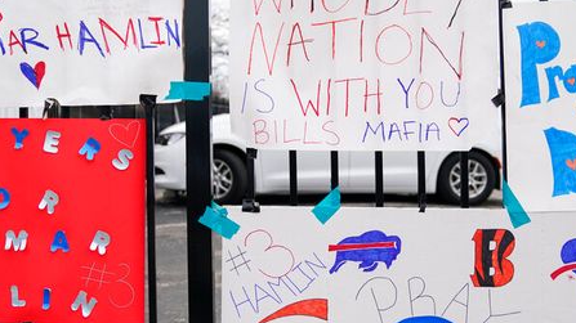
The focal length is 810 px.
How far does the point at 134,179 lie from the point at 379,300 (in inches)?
35.2

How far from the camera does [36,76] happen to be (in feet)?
8.80

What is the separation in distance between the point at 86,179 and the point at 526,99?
1457mm

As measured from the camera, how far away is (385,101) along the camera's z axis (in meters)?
2.61

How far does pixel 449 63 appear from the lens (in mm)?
2613

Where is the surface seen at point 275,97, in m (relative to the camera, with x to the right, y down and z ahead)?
(-0.04, -0.21, 2.63)

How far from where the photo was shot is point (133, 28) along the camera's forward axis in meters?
2.66

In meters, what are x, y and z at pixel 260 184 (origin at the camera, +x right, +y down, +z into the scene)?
(-0.32, 0.28, 9.75)

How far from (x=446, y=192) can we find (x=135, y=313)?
792 centimetres

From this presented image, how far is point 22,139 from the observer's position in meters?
2.67

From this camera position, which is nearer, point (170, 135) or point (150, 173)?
point (150, 173)

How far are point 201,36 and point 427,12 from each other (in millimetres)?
737

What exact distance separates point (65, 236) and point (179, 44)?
730mm

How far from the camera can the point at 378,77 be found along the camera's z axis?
261 centimetres

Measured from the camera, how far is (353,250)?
8.67ft

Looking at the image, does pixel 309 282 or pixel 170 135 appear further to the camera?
pixel 170 135

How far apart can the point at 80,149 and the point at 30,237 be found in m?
0.33

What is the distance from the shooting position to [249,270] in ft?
8.77

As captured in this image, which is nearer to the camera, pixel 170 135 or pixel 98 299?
pixel 98 299

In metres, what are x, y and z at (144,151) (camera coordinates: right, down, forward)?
(-0.47, -0.03, 2.68)

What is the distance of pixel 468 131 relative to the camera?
2.61 m
